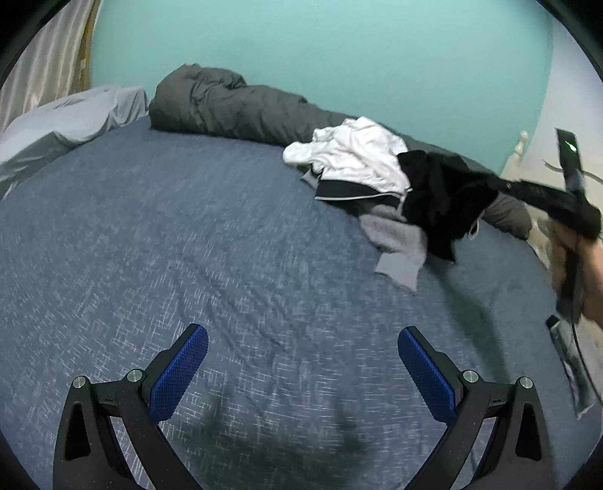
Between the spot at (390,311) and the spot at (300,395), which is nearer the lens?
The spot at (300,395).
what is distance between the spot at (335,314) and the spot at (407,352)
18.6 centimeters.
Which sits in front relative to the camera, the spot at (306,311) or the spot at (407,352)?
The spot at (407,352).
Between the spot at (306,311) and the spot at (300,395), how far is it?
10.4 centimeters.
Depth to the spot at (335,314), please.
28.3 centimeters.
